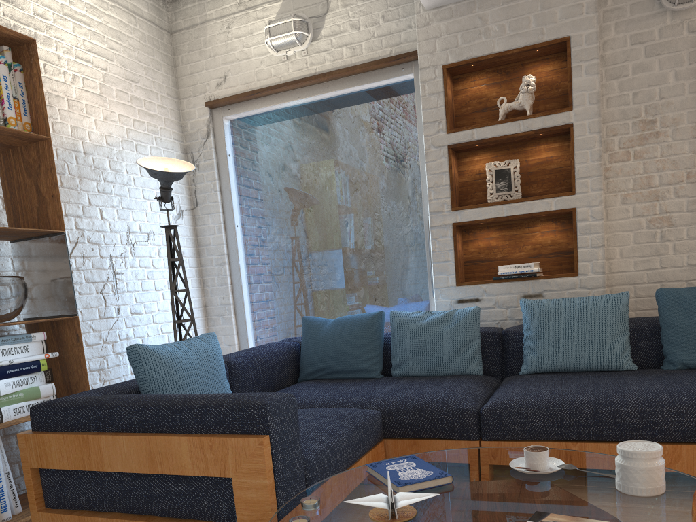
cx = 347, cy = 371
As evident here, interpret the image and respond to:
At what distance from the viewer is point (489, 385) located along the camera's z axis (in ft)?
9.92

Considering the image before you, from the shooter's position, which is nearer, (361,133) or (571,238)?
(571,238)

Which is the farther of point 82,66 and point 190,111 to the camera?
point 190,111

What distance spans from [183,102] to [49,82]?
1156 mm

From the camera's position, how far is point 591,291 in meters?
3.28

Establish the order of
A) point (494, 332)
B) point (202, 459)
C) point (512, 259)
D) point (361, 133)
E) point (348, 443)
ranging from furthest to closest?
point (361, 133) > point (512, 259) > point (494, 332) > point (348, 443) > point (202, 459)

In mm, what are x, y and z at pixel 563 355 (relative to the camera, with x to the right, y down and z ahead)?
(1069, -77, 2935)

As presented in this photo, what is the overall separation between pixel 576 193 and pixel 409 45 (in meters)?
1.38

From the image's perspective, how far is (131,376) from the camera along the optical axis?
3744 millimetres

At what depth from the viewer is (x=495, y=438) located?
254cm

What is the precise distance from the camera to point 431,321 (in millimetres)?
3270

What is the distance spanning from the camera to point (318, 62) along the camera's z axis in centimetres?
382

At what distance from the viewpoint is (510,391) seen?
269 cm

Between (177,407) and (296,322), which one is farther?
(296,322)

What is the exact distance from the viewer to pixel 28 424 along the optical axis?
3.06 m

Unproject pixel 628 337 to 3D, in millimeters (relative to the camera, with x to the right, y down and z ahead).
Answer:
(1367, -166, 2890)

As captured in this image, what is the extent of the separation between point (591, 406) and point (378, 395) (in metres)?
0.95

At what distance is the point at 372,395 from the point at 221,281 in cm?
200

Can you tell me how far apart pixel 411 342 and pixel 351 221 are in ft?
3.86

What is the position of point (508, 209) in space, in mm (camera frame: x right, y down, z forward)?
(911, -921, 3373)

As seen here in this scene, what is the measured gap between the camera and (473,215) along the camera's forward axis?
3450 mm

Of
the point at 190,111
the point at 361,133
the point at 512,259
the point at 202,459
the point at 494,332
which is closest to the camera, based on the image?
the point at 202,459

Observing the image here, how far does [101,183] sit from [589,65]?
111 inches
